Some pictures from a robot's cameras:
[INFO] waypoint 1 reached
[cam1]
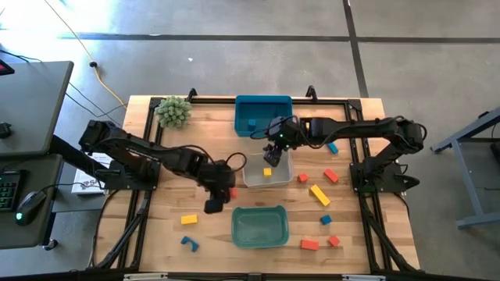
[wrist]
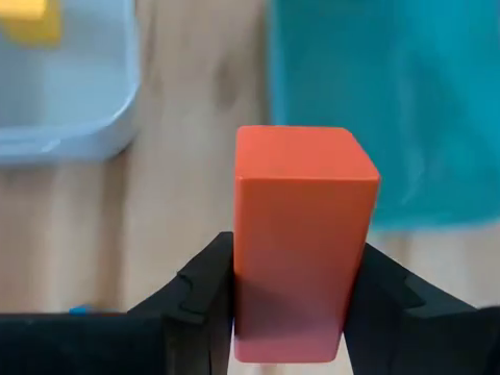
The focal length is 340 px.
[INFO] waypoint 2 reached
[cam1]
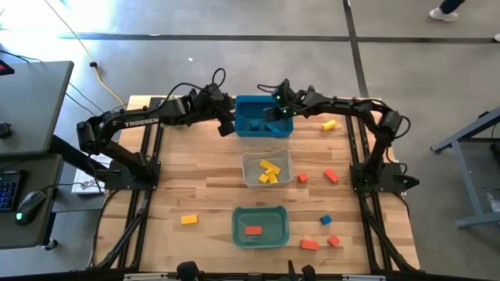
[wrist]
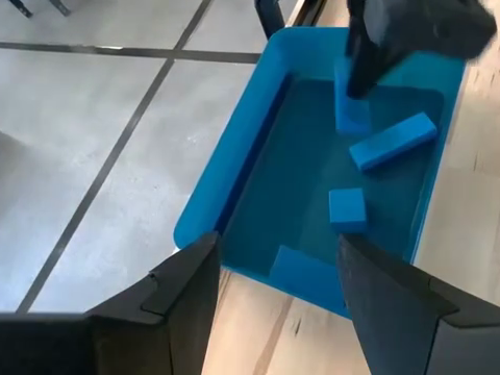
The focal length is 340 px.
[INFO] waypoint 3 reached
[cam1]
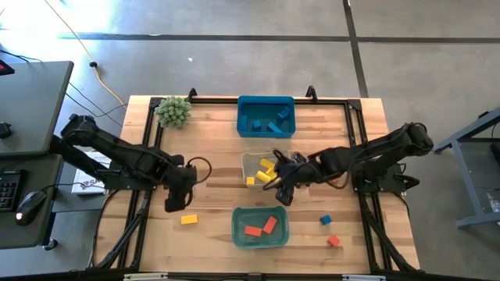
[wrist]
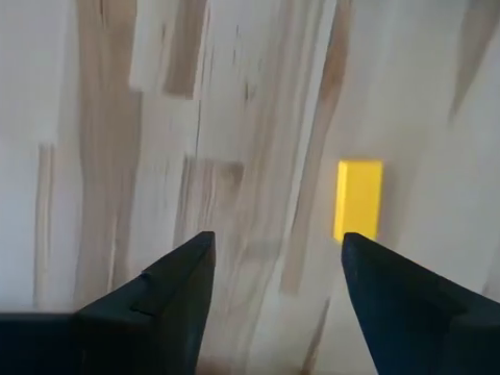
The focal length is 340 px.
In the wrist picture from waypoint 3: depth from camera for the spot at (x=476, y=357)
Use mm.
The camera is 52 mm from the spot at (x=476, y=357).
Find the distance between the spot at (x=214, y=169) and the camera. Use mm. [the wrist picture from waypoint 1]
Around 236 mm.
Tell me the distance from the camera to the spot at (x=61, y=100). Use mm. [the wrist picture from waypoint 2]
2192 mm or so.
